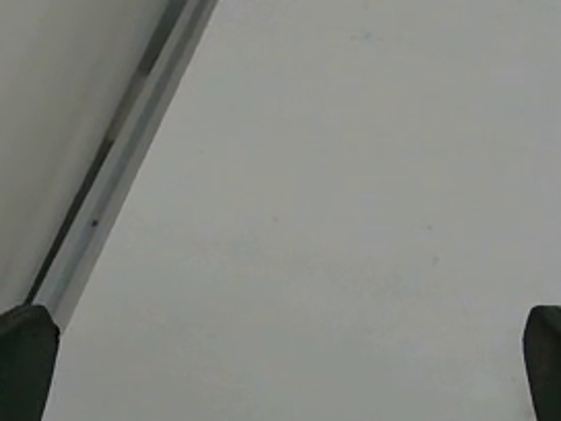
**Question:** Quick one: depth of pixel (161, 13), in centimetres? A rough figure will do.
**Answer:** The depth is 72 centimetres.

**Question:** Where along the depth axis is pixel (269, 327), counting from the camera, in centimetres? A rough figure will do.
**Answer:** Estimated at 47 centimetres.

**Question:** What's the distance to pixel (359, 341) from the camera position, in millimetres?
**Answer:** The depth is 463 millimetres.

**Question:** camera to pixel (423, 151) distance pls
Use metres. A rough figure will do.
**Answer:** Depth: 0.54 metres.

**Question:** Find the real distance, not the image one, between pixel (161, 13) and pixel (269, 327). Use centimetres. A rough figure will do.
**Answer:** About 35 centimetres apart.

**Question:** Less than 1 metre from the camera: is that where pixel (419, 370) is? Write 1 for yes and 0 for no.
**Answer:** 1

